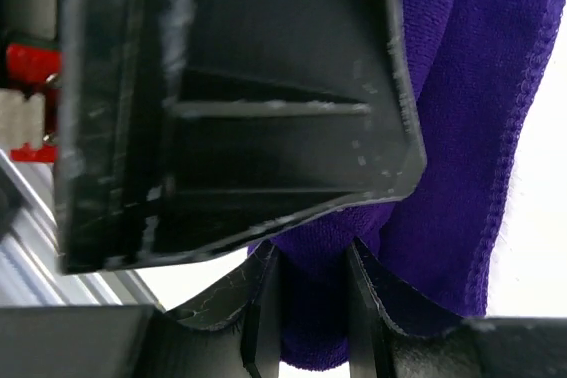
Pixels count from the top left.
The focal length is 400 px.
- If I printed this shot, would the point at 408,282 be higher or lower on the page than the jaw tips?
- Lower
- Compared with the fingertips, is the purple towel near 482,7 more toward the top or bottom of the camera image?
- Top
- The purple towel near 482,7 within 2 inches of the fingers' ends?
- No
